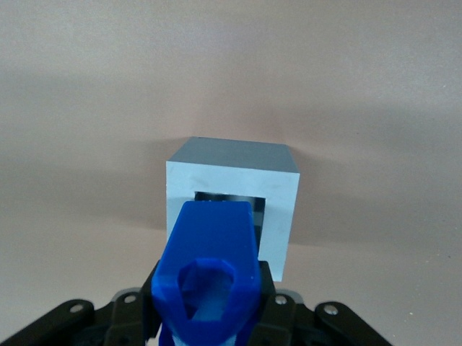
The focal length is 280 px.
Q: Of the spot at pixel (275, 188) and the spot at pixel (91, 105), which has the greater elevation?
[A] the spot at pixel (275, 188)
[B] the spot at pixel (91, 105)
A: A
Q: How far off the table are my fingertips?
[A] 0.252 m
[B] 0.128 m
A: B
